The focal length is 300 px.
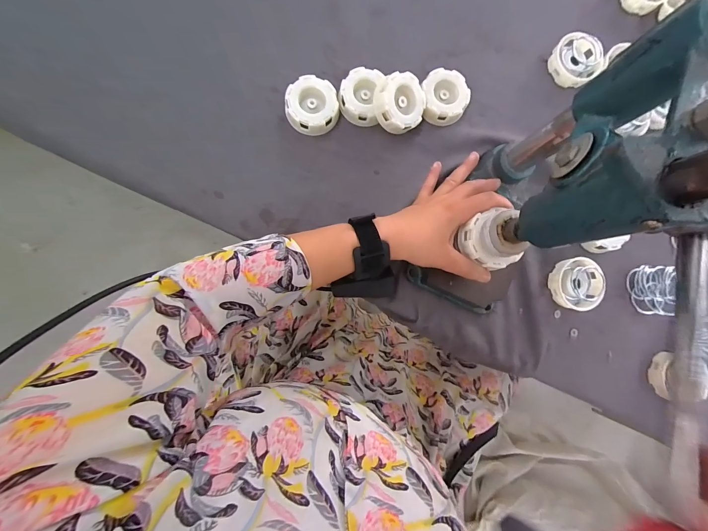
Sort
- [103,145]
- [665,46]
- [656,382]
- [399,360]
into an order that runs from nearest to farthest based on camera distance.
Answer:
[665,46], [103,145], [656,382], [399,360]

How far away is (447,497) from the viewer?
0.853ft

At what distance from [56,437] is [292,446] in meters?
0.136

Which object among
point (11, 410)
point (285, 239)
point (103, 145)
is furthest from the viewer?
point (103, 145)

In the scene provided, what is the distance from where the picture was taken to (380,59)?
0.397m

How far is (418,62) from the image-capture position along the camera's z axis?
0.401m

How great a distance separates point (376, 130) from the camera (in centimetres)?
38.6

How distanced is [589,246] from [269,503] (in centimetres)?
46.3

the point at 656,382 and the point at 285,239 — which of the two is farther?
the point at 656,382

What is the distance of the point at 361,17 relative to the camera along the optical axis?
0.400 m

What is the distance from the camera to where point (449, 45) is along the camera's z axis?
1.337 ft

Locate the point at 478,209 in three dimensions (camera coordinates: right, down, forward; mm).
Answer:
(129, -58, 308)

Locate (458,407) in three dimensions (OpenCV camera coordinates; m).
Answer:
(0.172, 0.235, 0.495)

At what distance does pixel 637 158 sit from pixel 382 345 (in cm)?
50.2

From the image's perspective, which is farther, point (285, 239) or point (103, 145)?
point (103, 145)

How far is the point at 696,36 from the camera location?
0.547 ft

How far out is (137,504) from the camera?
0.148 meters

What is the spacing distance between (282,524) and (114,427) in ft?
0.366

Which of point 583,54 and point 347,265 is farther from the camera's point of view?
point 583,54

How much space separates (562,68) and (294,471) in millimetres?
560

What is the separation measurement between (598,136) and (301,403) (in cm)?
29.0

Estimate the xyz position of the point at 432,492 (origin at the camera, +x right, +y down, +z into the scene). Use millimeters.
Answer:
(66, 189, 250)

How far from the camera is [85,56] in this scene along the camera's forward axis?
367 millimetres
